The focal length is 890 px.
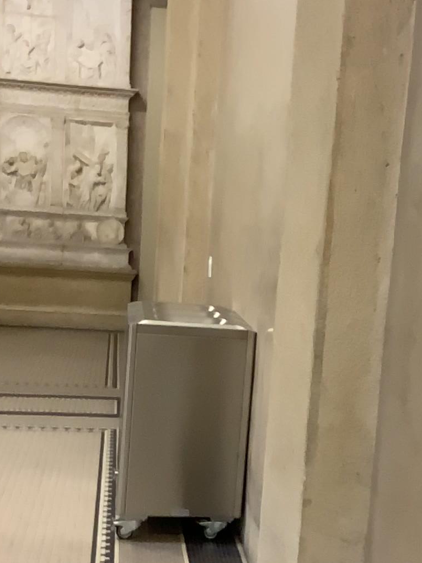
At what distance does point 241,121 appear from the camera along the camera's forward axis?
171 inches

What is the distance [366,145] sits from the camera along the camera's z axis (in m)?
2.05

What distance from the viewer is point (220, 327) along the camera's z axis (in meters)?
3.93

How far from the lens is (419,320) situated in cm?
188

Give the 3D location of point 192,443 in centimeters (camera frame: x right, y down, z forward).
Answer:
(-9, 75, 408)

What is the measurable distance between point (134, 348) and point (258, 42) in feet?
4.93

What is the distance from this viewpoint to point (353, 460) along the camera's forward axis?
2112 mm

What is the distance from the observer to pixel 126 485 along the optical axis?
399 centimetres

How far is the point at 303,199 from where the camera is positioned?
2.19m

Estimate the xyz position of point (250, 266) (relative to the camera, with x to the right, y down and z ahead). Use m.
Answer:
(0.17, -0.07, 3.94)

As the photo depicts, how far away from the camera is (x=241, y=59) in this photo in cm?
447

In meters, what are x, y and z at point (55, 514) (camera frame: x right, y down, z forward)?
(-0.75, 1.12, 4.28)

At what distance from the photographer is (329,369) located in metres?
2.08
